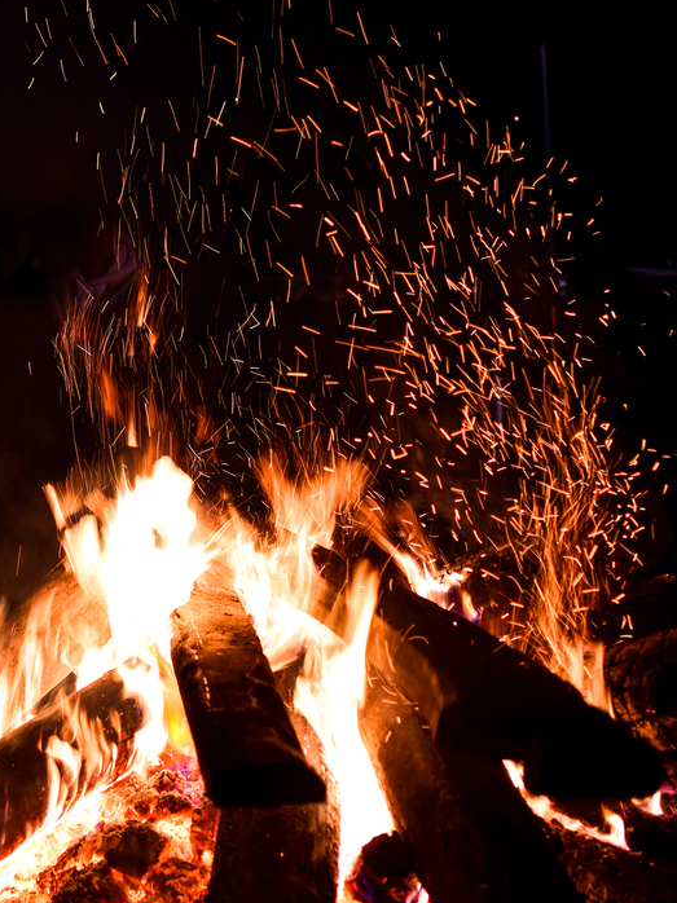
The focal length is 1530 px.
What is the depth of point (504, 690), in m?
1.582
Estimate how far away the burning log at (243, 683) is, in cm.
165.7
